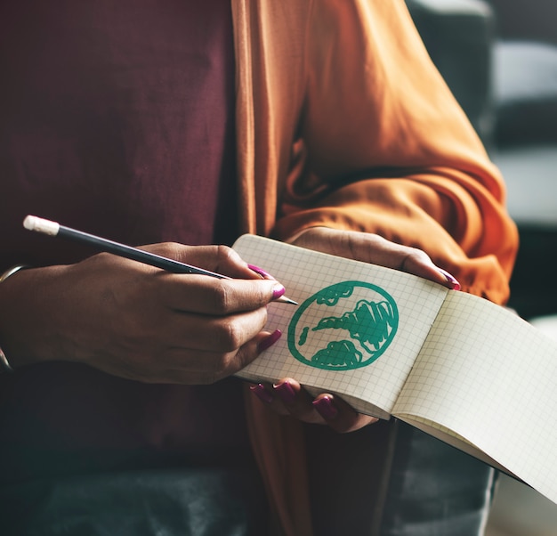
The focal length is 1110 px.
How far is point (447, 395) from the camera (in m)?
0.676
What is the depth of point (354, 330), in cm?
71.2
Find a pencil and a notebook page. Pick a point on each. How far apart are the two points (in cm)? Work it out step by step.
Pencil: pixel (122, 250), depth ≈ 65.1 cm
Notebook page: pixel (343, 322), depth ≈ 71.6 cm
Offset across the image ≈ 14.1 cm
Depth offset = 71.6 − 65.1 = 6.5 cm
Distance = √(offset across the image² + depth offset²) = √(14.1² + 6.5²) = 15.5 cm
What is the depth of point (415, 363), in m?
0.700
